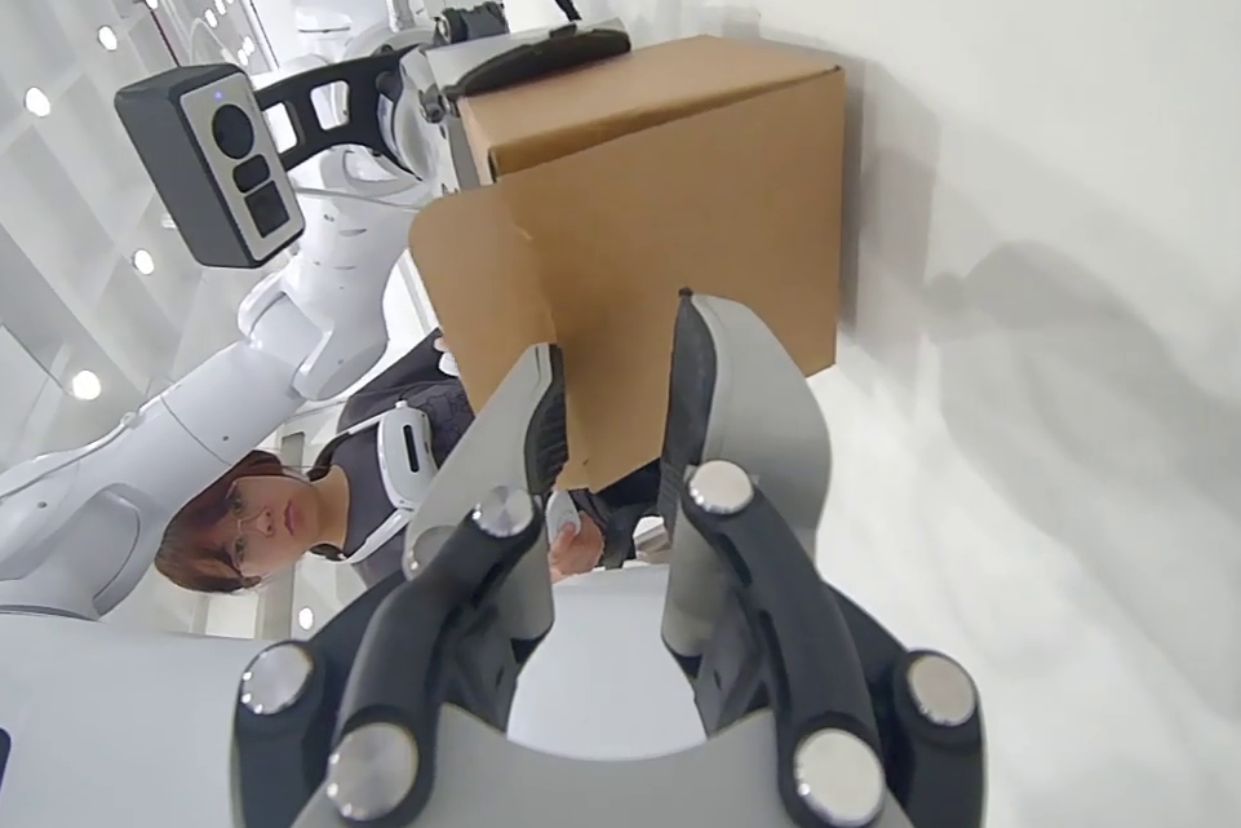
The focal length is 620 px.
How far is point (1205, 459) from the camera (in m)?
0.084
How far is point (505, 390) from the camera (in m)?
0.113
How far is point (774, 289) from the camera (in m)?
0.156
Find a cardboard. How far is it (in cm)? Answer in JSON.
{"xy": [670, 167], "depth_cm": 13.0}
